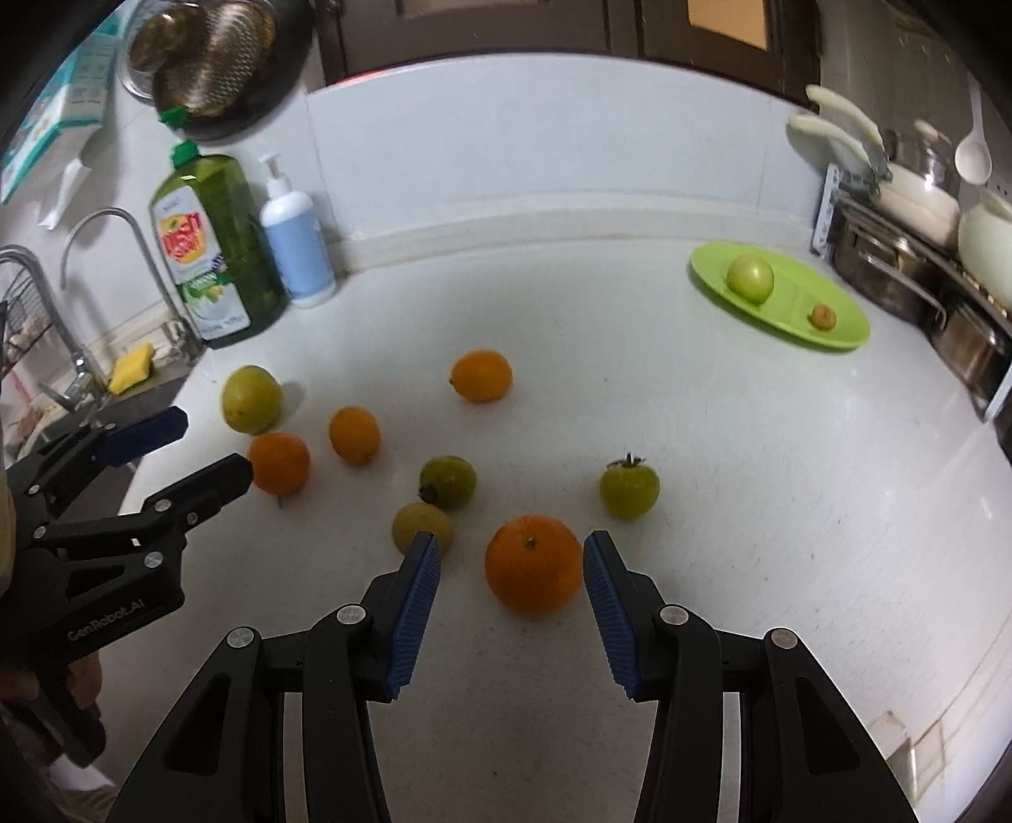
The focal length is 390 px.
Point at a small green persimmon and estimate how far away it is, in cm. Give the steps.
Pixel: (629, 486)
Opposite edges: (601, 501), (657, 473)
Size in pixels = √((657 − 601)² + (501 − 473)²) = 63 px
Physical size ≈ 3.0 cm
Distance = focal length × physical size / size in pixels = 390 × 3.0 / 63 = 18.6 cm
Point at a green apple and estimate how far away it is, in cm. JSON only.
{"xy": [749, 277], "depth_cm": 29.7}
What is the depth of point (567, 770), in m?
0.111
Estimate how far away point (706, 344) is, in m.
0.284
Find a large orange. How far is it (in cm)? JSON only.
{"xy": [532, 562], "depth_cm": 14.3}
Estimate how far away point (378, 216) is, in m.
0.403
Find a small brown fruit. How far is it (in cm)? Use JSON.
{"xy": [822, 315], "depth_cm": 27.8}
